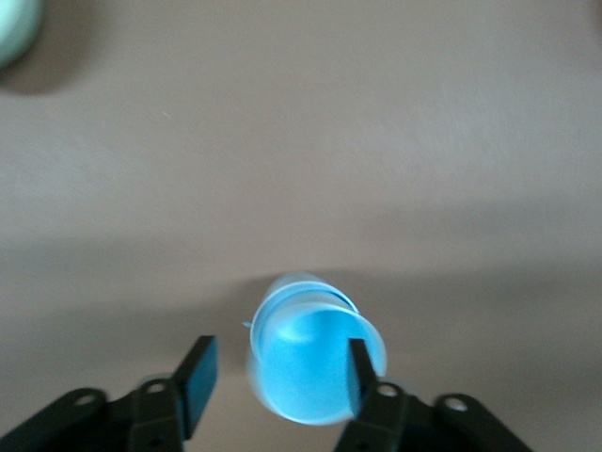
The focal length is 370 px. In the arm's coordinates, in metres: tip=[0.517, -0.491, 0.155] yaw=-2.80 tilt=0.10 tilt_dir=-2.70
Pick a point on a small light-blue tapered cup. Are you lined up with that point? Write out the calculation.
Small light-blue tapered cup: at (302, 379)
Spot straight below the gripper: (276, 308)
Offset right in the image ≈ 0.016 m
Offset up in the image ≈ -0.045 m
Image right, in the arm's axes = (cos(yaw), sin(yaw)) = (cos(-2.80), sin(-2.80)) = (-0.942, -0.335)
Image up, in the arm's axes = (-sin(yaw), cos(yaw)) = (0.335, -0.942)
Move = offset right · image right + offset up · image up = 0.016 · (-0.942, -0.335) + (-0.045) · (0.335, -0.942) = (-0.030, 0.037) m
Target = tip + move = (0.517, -0.491) + (-0.030, 0.037) = (0.487, -0.454) m
Length of the move = √((-0.030)² + 0.037²) = 0.048 m
Lined up (within 0.02 m)? 0.048 ≥ 0.02, so no
